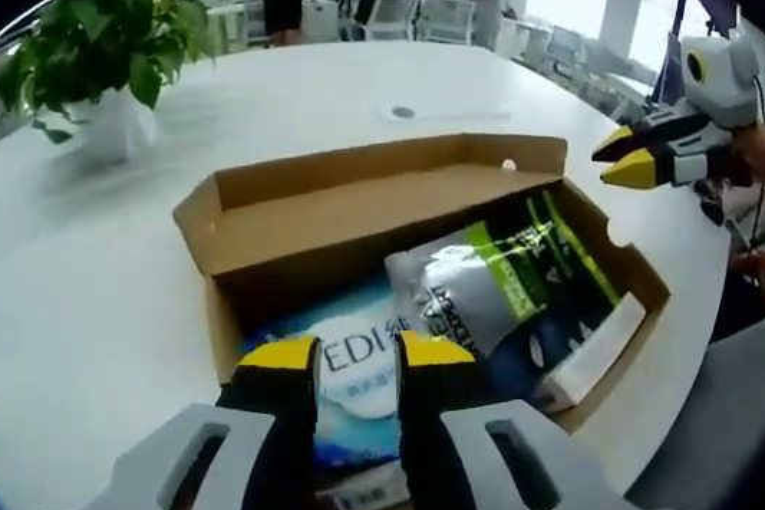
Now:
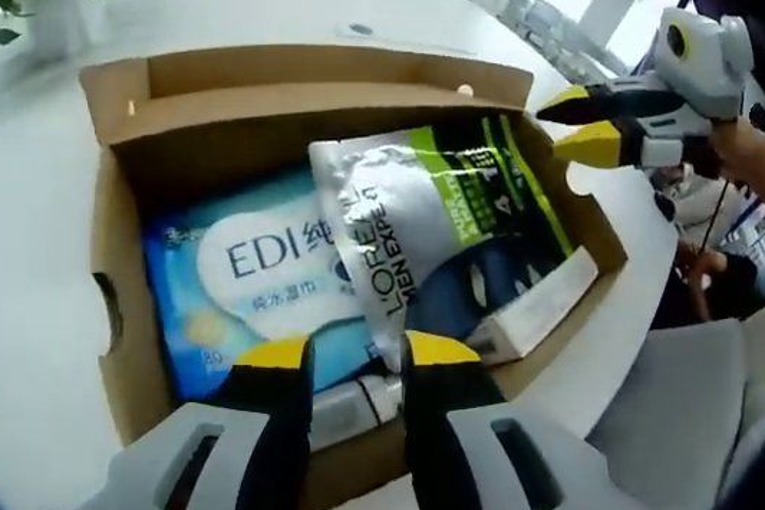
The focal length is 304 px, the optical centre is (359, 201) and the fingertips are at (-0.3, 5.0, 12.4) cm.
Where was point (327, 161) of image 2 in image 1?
[401, 271]
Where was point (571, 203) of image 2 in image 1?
[614, 256]
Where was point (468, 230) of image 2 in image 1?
[524, 306]
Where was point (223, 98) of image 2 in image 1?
[293, 207]
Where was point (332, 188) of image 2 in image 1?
[407, 293]
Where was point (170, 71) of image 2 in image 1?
[236, 183]
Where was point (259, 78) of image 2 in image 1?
[322, 183]
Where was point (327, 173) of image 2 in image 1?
[403, 281]
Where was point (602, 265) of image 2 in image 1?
[647, 304]
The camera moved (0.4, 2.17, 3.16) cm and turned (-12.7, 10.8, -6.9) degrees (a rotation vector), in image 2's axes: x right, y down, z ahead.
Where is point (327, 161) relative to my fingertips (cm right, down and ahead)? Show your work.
Same point in image 1: (401, 271)
Lens distortion: too large to triangulate
Depth ≈ 15.2 cm
Right of the camera = (x − centre x) × depth ÷ focal length = (327 − 359) × 15.2 ÷ 304 = -1.6 cm
Down from the camera = (y − centre y) × depth ÷ focal length = (161 − 201) × 15.2 ÷ 304 = -2.0 cm
From the fingertips = (right, down, depth) − fingertips = (-1.6, -2.0, 15.2) − (-0.3, 5.0, 12.4) = (-1.3, -7.0, 2.8) cm
Between the fingers? no
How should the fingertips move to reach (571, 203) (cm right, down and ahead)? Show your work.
Same point in image 1: (614, 256)
Lens distortion: too large to triangulate
Depth ≈ 19.6 cm
Right of the camera ≈ 16.7 cm
Down from the camera ≈ 0.1 cm
From the fingertips = (right, down, depth) − fingertips = (16.7, 0.1, 19.6) − (-0.3, 5.0, 12.4) = (17.0, -4.9, 7.2) cm
Between the fingers? no
